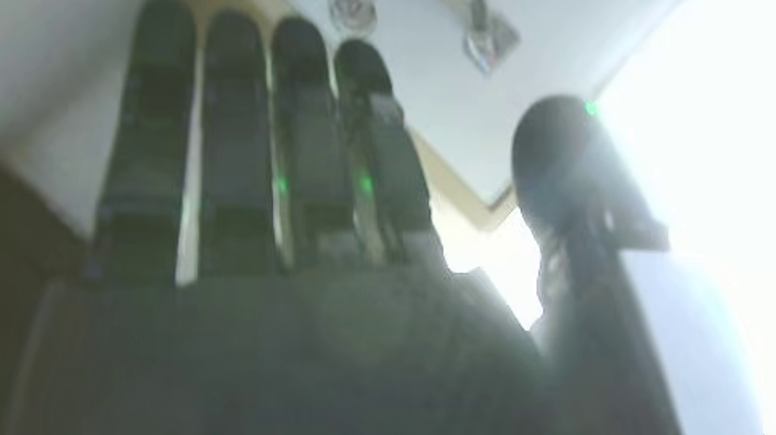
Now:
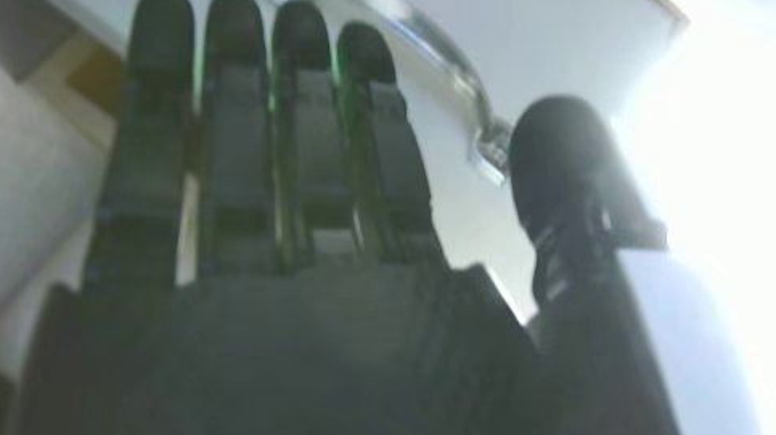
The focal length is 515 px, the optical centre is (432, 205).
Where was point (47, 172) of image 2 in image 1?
out of view
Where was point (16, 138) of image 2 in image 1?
out of view
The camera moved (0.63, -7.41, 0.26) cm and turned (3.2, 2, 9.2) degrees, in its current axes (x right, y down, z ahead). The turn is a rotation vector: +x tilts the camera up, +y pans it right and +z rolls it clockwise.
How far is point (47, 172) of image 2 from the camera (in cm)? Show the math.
Same point in image 1: out of view, so can't triangulate
Estimated depth ≈ 31.4 cm
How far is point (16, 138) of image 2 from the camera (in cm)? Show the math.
Same point in image 1: out of view, so can't triangulate
Estimated depth ≈ 26.2 cm
